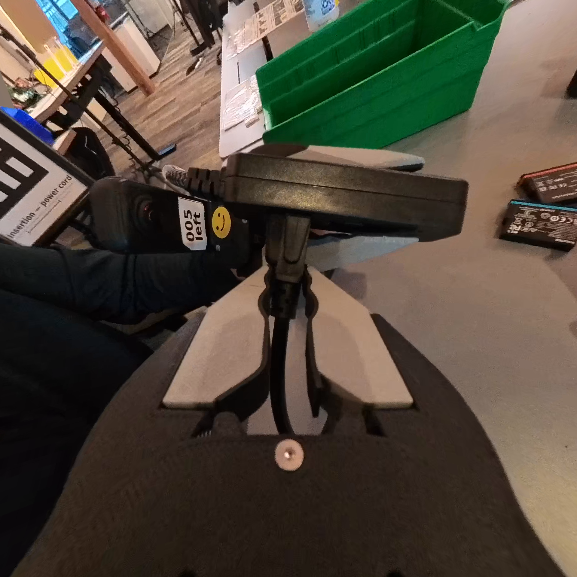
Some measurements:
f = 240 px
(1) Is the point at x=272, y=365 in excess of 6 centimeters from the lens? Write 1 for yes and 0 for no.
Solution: 1
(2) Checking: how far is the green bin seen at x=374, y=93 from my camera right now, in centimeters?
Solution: Depth: 29.2 centimeters.
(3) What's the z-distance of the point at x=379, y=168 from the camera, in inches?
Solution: The camera is 4.5 inches from the point at x=379, y=168.
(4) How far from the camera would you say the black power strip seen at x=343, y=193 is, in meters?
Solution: Approximately 0.114 meters.
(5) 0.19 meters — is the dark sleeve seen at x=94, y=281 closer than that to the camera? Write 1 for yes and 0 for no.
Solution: 0
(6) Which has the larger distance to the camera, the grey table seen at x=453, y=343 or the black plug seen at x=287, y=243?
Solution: Probably the grey table.
